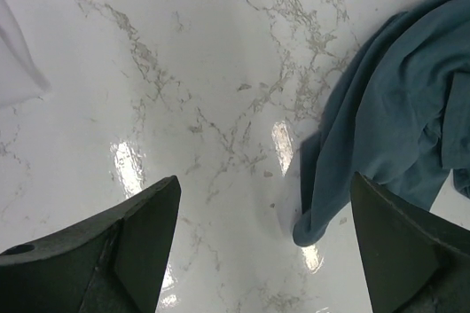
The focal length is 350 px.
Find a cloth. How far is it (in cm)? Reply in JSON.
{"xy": [442, 94], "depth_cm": 38.5}
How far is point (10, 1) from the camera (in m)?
0.285
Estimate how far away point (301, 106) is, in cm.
36.5
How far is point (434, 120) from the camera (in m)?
0.396
